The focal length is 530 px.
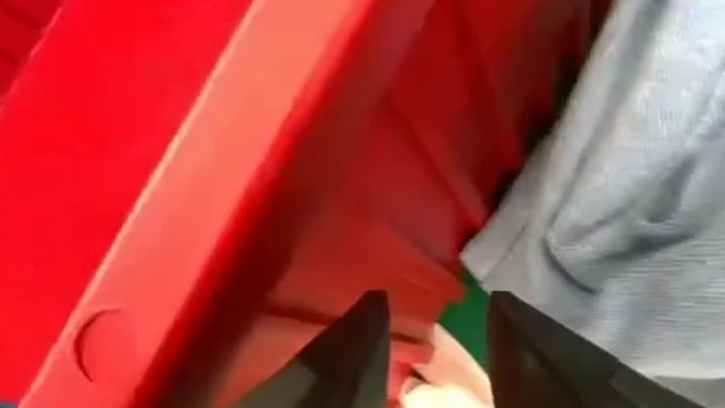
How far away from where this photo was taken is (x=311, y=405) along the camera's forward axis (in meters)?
0.061

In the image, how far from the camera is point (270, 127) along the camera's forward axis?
85 millimetres

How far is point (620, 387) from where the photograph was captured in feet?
0.208

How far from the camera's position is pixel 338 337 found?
81 mm

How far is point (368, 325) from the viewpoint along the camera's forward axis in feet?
0.280

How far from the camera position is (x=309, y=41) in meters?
0.086

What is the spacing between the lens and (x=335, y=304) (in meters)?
0.143

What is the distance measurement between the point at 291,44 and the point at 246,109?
0.013m

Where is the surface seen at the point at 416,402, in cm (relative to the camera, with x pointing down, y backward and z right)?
(9.3, -24.3, 2.6)

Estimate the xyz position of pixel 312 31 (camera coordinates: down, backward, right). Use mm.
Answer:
(-28, -87, -8)

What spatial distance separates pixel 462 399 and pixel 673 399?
0.187 m

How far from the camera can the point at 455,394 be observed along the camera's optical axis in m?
0.238

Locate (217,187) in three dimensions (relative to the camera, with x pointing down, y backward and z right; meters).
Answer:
(-0.003, -0.086, -0.024)

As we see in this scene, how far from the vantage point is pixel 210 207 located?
8.6cm
